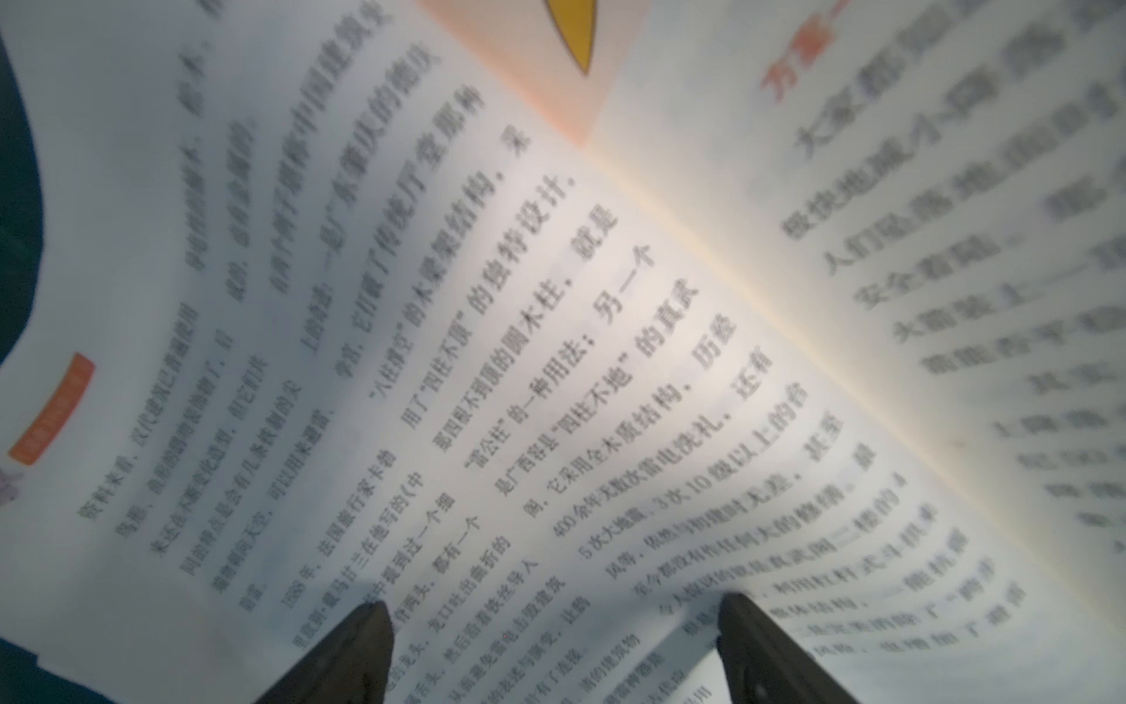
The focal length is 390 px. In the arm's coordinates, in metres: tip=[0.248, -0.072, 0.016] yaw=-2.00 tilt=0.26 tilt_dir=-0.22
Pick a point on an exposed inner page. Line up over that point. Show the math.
Exposed inner page: pixel (416, 387)
Spot straight below the gripper: (558, 586)
Gap right in the image: about -0.029 m
Gap up in the image: about 0.048 m
Image right, in the arm's axes = (cos(yaw), sin(yaw)) = (cos(-2.00), sin(-2.00)) = (-0.416, -0.909)
Image up, in the arm's axes = (-sin(yaw), cos(yaw)) = (0.909, -0.416)
Move = gap right * image right + gap up * image up = -0.029 * (-0.416, -0.909) + 0.048 * (0.909, -0.416) = (0.056, 0.006) m
Goal = tip + move = (0.248, -0.072) + (0.056, 0.006) = (0.304, -0.066) m
Distance to move = sqrt(0.056^2 + 0.006^2) = 0.056 m
Lined up before moving (within 0.02 m)? 0.056 >= 0.02, so no
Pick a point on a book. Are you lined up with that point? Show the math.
Book: pixel (541, 321)
Spot straight below the gripper: (558, 586)
Gap right in the image: about -0.002 m
Gap up in the image: about 0.062 m
Image right, in the arm's axes = (cos(yaw), sin(yaw)) = (cos(-2.00), sin(-2.00)) = (-0.416, -0.909)
Image up, in the arm's axes = (-sin(yaw), cos(yaw)) = (0.909, -0.416)
Move = gap right * image right + gap up * image up = -0.002 * (-0.416, -0.909) + 0.062 * (0.909, -0.416) = (0.057, -0.024) m
Goal = tip + move = (0.248, -0.072) + (0.057, -0.024) = (0.305, -0.096) m
Distance to move = sqrt(0.057^2 + (-0.024)^2) = 0.062 m
Lined up (within 0.02 m)? 0.062 >= 0.02, so no
